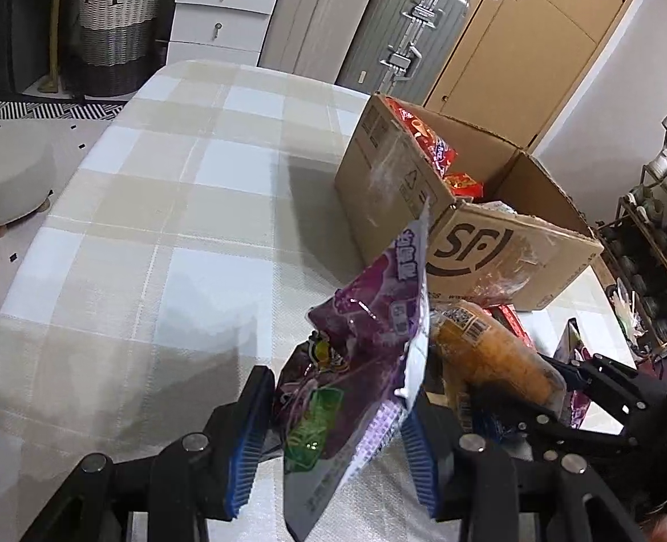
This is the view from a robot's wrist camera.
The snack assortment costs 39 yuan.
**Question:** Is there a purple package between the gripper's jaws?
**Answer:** Yes, there is.

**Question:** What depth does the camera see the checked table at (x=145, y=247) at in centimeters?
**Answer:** around 22.3 cm

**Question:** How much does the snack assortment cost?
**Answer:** 39 yuan

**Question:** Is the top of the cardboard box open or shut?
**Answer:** It is open.

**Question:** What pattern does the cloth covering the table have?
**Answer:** It has a checked pattern of beige and pale squares.

